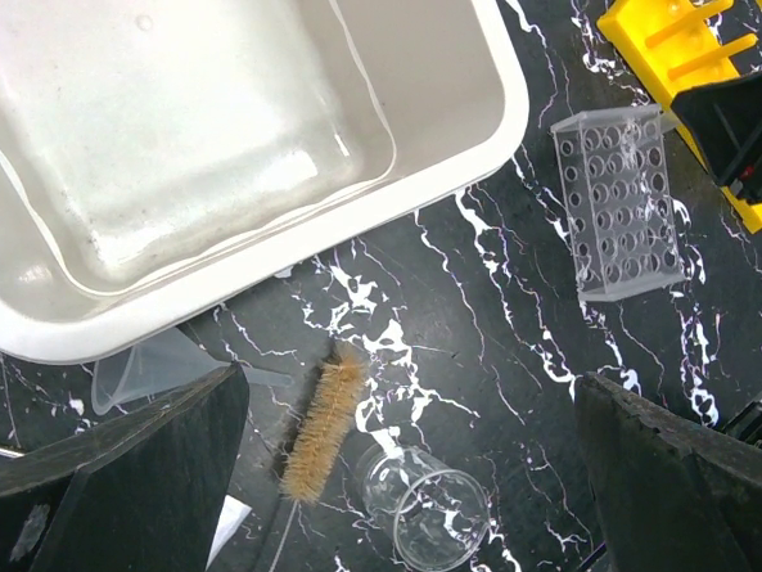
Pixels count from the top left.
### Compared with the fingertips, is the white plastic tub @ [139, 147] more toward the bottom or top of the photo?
Top.

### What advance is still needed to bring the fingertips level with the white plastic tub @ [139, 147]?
17.8cm.

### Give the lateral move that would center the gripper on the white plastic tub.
14.7cm left.

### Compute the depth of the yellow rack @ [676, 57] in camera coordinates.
43.7cm.

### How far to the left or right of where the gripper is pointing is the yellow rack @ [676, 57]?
21.0cm right.

